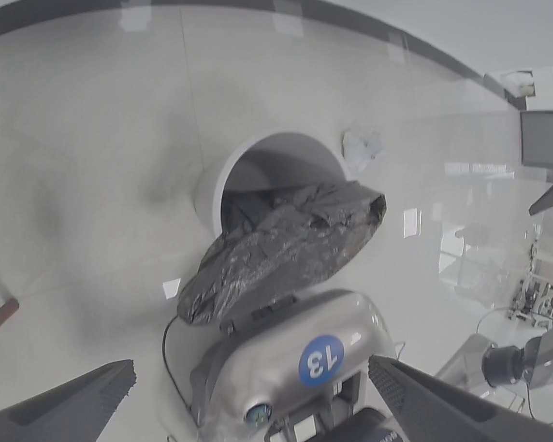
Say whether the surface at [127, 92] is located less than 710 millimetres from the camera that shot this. yes
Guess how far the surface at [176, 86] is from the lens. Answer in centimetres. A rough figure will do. approx. 46 centimetres
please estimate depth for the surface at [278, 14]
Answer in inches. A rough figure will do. approx. 21 inches
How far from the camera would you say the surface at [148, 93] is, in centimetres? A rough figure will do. approx. 43 centimetres
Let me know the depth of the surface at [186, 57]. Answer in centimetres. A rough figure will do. approx. 46 centimetres
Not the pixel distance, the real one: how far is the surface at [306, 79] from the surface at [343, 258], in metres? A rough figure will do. approx. 0.49 metres
